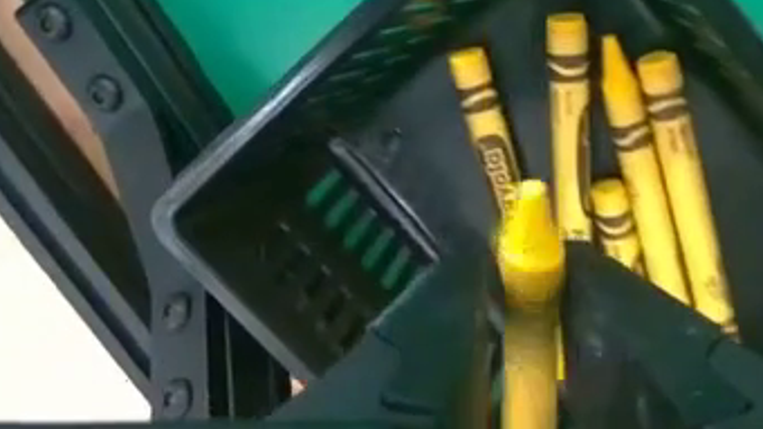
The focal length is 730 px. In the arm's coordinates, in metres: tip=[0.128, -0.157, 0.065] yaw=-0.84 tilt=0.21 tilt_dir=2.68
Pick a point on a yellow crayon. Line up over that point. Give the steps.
Yellow crayon: at (524, 272)
Where the gripper would land: (524, 270)
Error right in the image ≈ 0.002 m
Error up in the image ≈ 0.011 m
Image right, in the arm's axes = (cos(yaw), sin(yaw)) = (cos(-0.84), sin(-0.84)) = (0.667, -0.745)
Image up, in the arm's axes = (-sin(yaw), cos(yaw)) = (0.745, 0.667)
Move = error right * image right + error up * image up = 0.002 * (0.667, -0.745) + 0.011 * (0.745, 0.667) = (0.010, 0.006) m
Goal = tip + move = (0.128, -0.157) + (0.010, 0.006) = (0.138, -0.151) m
Distance to move = sqrt(0.010^2 + 0.006^2) = 0.012 m
Lined up before moving (within 0.02 m)? 0.012 < 0.02, so yes
